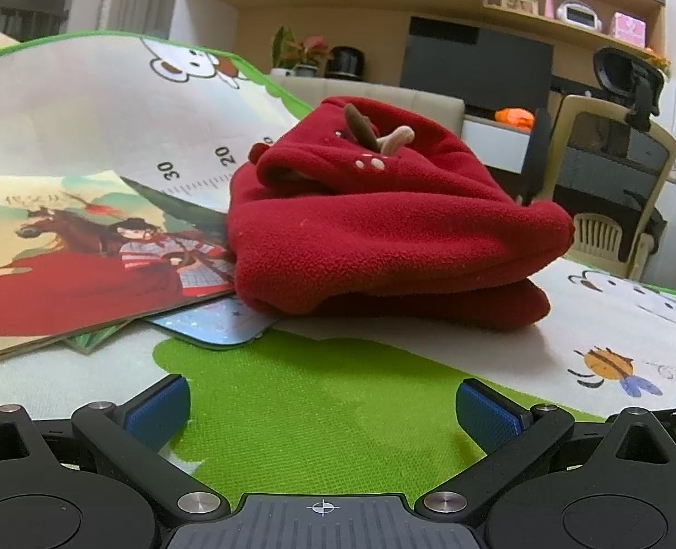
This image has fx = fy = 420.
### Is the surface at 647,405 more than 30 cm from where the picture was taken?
Nope

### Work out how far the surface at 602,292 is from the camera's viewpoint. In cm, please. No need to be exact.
41 cm

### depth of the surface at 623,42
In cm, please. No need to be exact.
137 cm

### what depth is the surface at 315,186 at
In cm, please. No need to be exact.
29 cm

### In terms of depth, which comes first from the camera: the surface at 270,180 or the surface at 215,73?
The surface at 270,180

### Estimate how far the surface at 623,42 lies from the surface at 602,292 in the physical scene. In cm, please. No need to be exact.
178 cm

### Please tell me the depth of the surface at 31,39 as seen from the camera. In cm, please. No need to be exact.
171 cm

